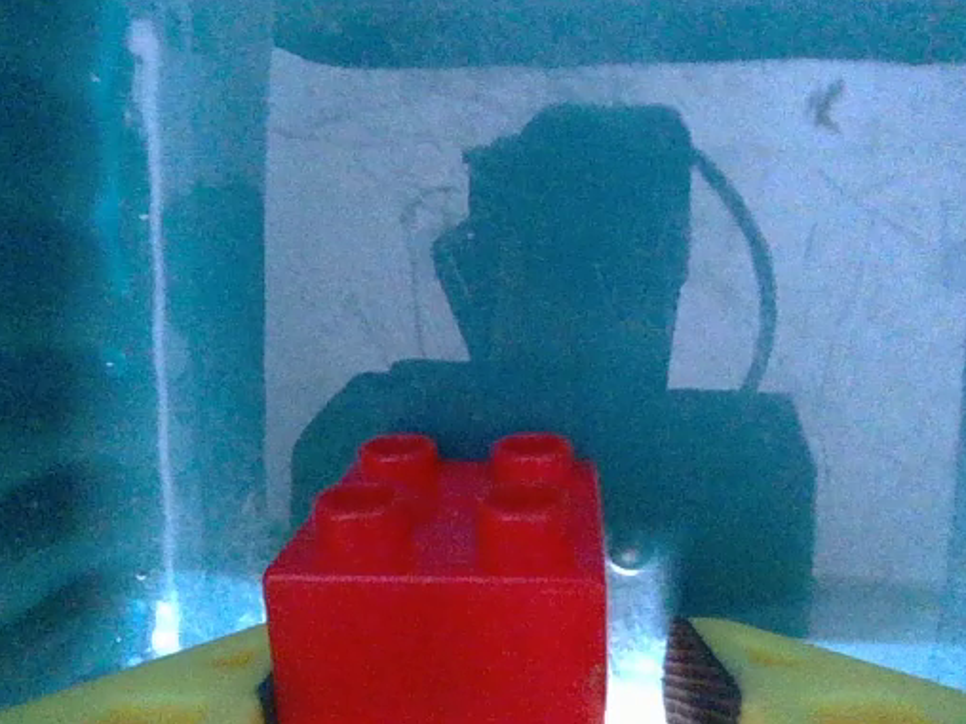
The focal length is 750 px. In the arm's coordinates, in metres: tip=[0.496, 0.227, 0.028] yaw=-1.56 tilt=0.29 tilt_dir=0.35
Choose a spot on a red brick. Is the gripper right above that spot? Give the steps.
Red brick: pixel (440, 647)
Where the gripper would land: (496, 654)
Gap right in the image ≈ -0.003 m
Gap up in the image ≈ 0.015 m
Image right, in the arm's axes = (cos(yaw), sin(yaw)) = (cos(-1.56), sin(-1.56)) = (0.011, -1.000)
Image up, in the arm's axes = (-sin(yaw), cos(yaw)) = (1.000, 0.011)
Move = gap right * image right + gap up * image up = -0.003 * (0.011, -1.000) + 0.015 * (1.000, 0.011) = (0.015, 0.003) m
New position = tip + move = (0.496, 0.227) + (0.015, 0.003) = (0.511, 0.230) m
Distance to move = sqrt(0.015^2 + 0.003^2) = 0.015 m
Lined up (within 0.02 m)? 0.015 < 0.02, so yes
